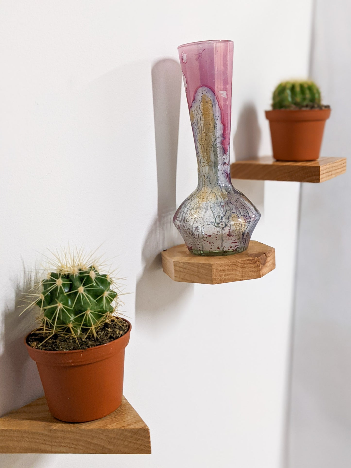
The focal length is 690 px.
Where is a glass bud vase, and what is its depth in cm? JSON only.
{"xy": [210, 134], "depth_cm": 66.9}
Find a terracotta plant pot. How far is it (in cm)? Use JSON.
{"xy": [82, 379], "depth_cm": 56.0}
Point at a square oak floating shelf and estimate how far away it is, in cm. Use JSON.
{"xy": [288, 170], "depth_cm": 77.4}
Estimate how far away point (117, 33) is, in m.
0.634
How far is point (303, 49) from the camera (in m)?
0.920
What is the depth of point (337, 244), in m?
0.956
